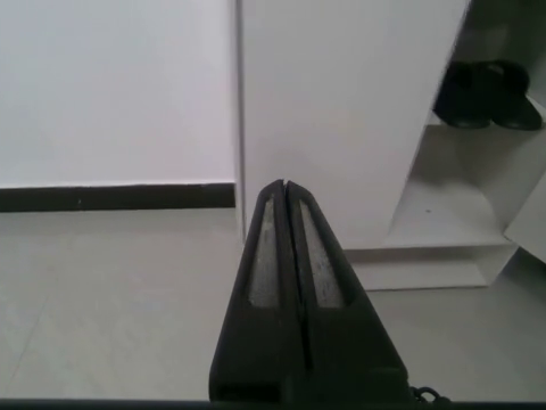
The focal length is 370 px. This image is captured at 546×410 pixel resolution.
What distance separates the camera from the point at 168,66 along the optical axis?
2.344 ft

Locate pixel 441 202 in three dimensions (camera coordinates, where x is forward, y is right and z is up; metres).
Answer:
(0.771, 0.343, 0.005)

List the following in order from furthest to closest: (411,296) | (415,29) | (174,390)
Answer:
(411,296) > (174,390) > (415,29)

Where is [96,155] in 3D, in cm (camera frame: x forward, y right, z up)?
(81.8, -40.2, 11.2)

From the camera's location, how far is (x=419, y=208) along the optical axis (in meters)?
0.753

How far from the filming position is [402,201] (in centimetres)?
76.8

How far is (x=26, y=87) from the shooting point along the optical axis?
28.00 inches

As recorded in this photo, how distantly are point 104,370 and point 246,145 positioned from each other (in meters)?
0.467

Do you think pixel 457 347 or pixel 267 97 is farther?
pixel 457 347

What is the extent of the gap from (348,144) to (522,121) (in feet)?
0.912

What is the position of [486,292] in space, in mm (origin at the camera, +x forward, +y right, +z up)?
(808, 456, -187)

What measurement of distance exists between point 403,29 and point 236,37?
0.643 feet

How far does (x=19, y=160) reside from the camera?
80.5 centimetres

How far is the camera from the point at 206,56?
0.710m

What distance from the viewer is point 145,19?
2.169ft

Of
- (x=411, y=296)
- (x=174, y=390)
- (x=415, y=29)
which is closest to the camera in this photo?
(x=415, y=29)

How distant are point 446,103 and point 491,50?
245 millimetres

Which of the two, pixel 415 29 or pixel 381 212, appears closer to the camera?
pixel 415 29

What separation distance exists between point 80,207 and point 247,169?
553 millimetres

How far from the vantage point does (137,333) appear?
0.679 m

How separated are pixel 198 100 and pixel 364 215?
409 millimetres

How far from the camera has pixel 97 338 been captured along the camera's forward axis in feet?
2.185

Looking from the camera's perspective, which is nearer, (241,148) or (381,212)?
(241,148)
